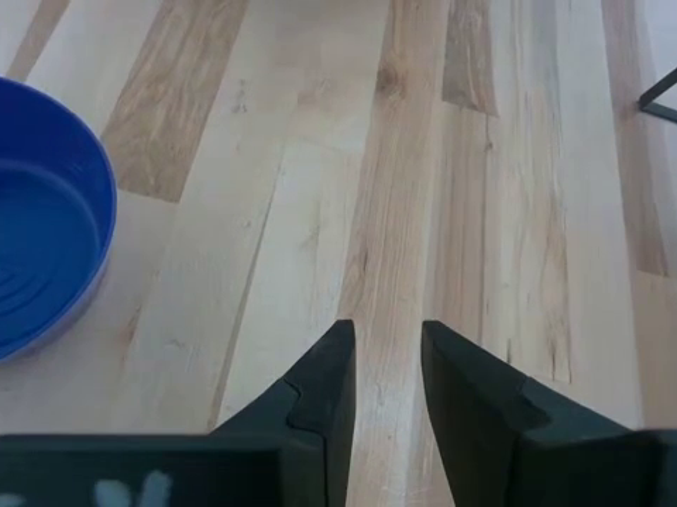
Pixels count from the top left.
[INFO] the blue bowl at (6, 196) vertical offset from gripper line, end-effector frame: 1.0 centimetres up
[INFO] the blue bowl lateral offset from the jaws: 16.1 centimetres left
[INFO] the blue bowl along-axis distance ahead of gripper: 10.1 centimetres
